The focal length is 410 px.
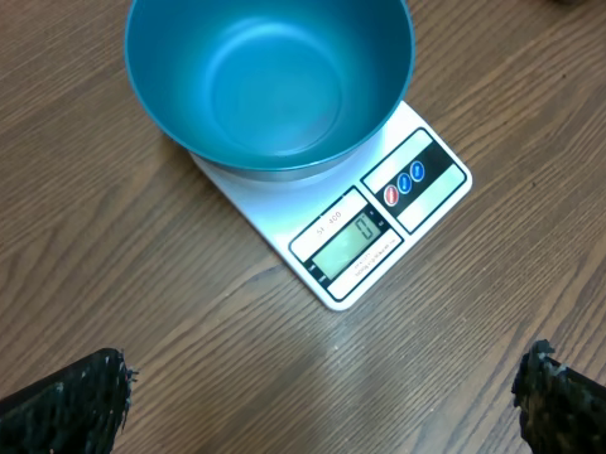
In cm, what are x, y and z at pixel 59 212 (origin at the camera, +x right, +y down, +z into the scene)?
(-18.2, -1.1, 31.8)

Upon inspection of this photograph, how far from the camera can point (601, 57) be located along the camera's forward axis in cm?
35.6

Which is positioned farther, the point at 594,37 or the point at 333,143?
the point at 594,37

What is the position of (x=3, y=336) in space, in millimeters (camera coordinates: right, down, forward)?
(-207, 76, 295)

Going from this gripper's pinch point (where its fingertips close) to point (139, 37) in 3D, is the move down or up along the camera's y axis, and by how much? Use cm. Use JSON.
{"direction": "up", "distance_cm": 14.5}

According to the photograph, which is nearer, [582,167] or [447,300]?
[447,300]

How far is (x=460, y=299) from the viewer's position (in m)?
0.302

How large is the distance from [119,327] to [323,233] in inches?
6.25

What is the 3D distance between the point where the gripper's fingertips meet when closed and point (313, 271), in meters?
0.194

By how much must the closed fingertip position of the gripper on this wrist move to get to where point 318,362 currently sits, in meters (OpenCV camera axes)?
(0.006, 0.062, 0.196)

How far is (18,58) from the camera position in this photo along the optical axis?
0.350 m

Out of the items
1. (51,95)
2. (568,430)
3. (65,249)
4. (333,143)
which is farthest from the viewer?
(51,95)

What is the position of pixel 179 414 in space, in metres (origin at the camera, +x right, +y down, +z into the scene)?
(-0.083, 0.128, 0.282)

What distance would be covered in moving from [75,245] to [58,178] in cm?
5.6

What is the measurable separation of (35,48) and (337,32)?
252mm

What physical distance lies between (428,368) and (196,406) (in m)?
0.165

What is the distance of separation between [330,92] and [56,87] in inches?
8.86

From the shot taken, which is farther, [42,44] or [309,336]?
[42,44]

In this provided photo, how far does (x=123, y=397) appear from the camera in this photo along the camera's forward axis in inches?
3.88

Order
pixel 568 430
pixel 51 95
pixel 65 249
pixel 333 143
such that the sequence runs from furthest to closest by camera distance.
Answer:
pixel 51 95 → pixel 65 249 → pixel 333 143 → pixel 568 430

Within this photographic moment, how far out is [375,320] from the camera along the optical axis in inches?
11.73

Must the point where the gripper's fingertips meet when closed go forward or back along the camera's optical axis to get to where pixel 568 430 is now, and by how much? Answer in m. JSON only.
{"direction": "back", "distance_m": 0.019}

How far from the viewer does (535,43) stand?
0.359 meters

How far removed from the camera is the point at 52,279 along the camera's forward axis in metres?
0.305

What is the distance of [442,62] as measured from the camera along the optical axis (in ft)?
1.158

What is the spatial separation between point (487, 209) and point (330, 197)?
13.0 centimetres

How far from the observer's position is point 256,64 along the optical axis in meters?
0.302
